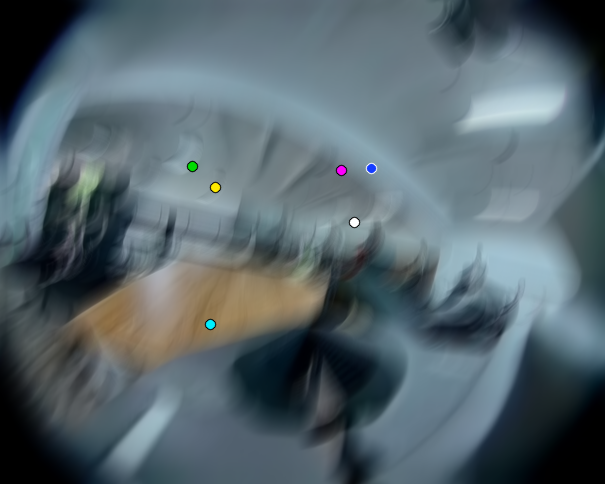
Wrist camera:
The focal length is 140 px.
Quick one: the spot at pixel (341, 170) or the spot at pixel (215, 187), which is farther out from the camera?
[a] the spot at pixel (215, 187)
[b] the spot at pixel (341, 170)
a
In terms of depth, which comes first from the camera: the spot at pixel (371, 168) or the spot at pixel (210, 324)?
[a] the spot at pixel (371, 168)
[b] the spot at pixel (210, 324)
b
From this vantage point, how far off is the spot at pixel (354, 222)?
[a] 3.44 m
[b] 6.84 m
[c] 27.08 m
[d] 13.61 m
b
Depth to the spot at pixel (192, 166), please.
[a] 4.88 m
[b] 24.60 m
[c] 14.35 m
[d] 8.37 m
a
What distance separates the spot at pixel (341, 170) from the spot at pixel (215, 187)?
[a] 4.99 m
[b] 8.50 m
a
